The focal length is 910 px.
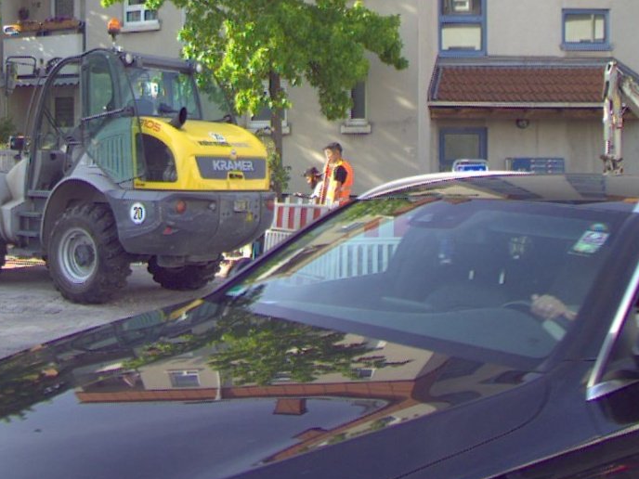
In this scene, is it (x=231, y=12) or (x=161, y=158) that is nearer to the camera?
(x=161, y=158)

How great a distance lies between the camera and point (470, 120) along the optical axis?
2124cm

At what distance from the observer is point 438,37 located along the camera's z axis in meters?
23.4

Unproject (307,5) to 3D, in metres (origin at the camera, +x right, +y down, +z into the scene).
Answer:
(-0.21, -4.06, 16.47)

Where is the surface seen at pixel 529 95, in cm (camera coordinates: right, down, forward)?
(429, -295, 2018)

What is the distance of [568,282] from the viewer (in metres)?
4.95

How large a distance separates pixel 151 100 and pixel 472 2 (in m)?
14.2

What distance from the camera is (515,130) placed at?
2139cm

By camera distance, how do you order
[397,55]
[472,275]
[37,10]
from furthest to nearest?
[37,10]
[397,55]
[472,275]

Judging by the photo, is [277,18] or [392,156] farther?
[392,156]

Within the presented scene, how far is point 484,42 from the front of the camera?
2108 cm

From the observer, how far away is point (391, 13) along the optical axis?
16.0m

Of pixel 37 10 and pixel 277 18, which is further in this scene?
pixel 37 10

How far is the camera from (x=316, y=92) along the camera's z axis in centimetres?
1799

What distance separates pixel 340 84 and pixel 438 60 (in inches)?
139

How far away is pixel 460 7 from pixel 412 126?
3608 millimetres

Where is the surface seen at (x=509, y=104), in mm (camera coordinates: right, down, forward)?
(3918, -2797, 20405)

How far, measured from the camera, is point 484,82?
20.3 m

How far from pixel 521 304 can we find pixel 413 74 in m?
15.1

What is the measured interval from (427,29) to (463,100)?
1.73 m

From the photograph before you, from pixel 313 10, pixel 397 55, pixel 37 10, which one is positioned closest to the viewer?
pixel 313 10

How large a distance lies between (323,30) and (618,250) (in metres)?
11.2

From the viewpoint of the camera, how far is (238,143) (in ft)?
31.0
